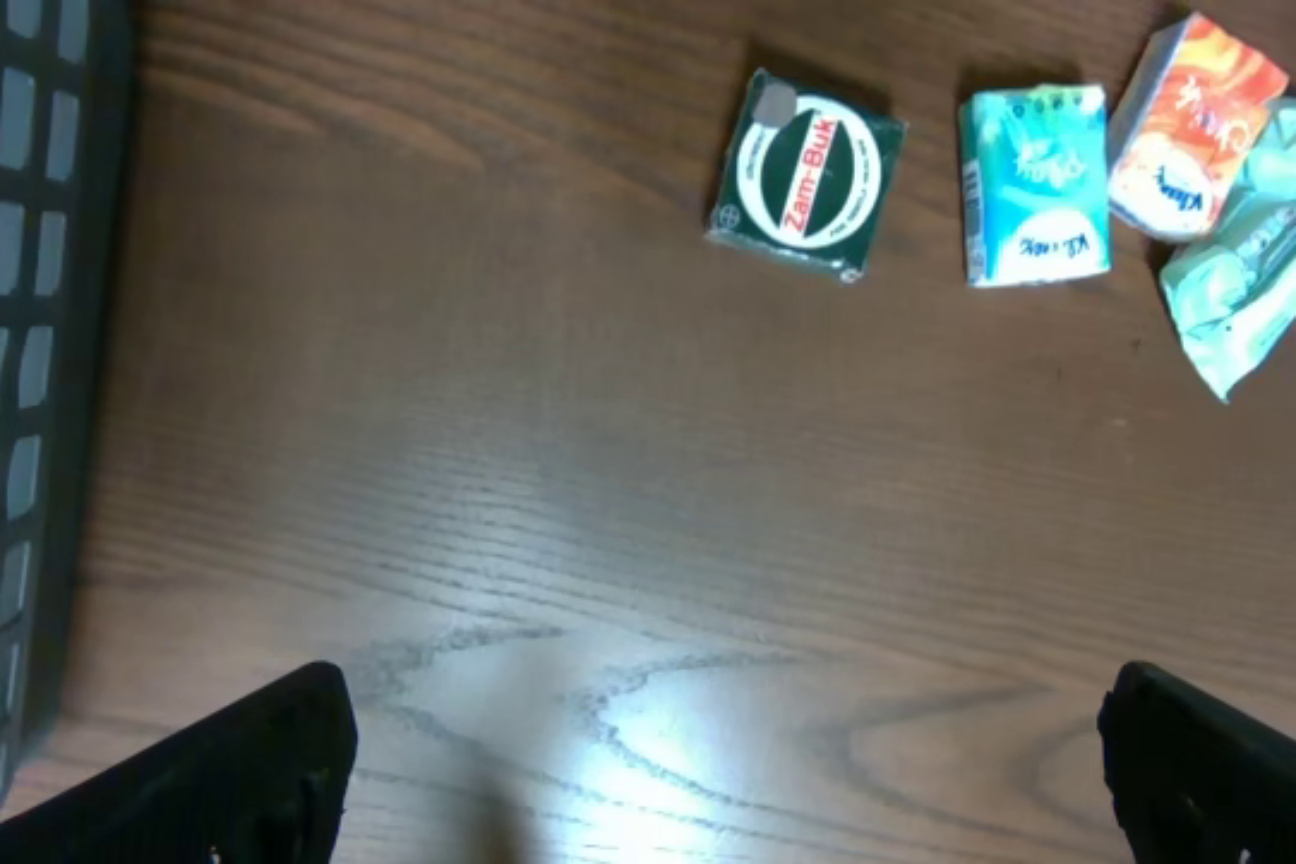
The camera is separated from the packet at [1033, 130] by 29.8 centimeters.
In reality, the packet at [1033, 130] is 5.3 centimeters wide.
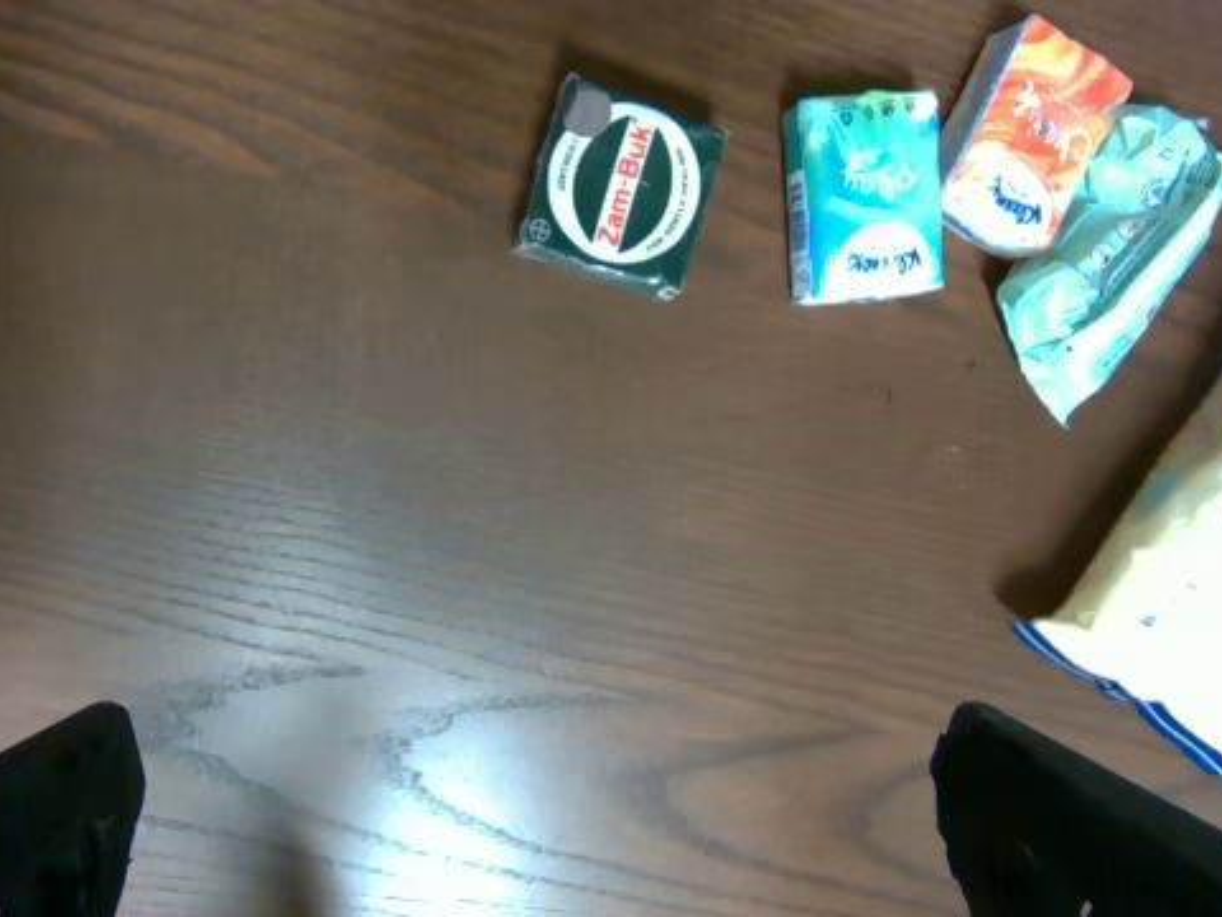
The camera is separated from the packet at [861, 138] by 29.8 centimeters.
